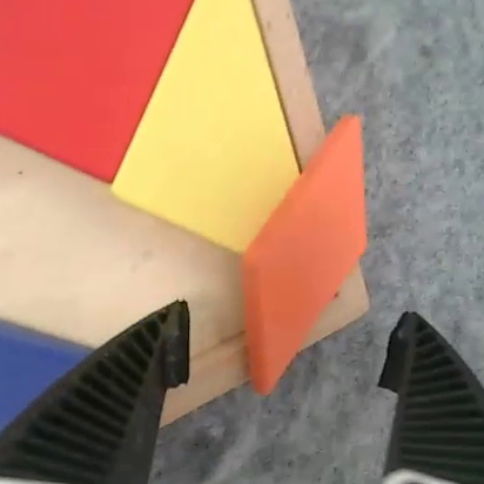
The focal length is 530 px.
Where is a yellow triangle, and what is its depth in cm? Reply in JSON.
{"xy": [206, 143], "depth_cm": 14.0}
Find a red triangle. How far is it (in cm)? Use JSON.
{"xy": [25, 49], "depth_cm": 12.0}
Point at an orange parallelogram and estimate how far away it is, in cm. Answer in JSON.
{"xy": [311, 249], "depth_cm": 14.6}
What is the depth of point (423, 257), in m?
0.192
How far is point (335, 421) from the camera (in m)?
0.183
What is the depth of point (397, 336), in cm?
11.5
